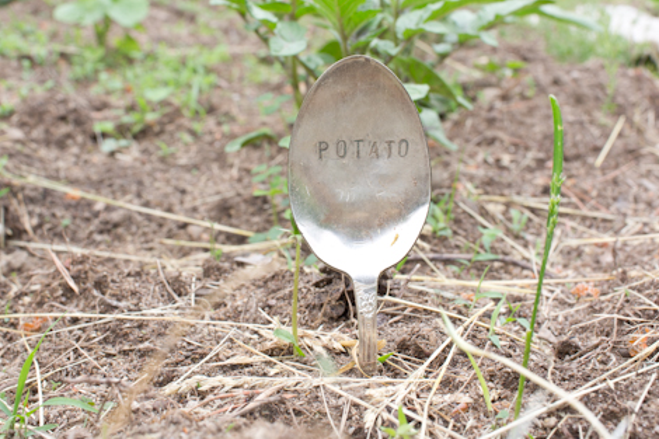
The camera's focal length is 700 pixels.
Q: Exceeds 11 cm in width: the garden marker?
A: no
Q: Please tell me the depth of the spoon handle as seen from the camera.
A: roughly 21.8 cm
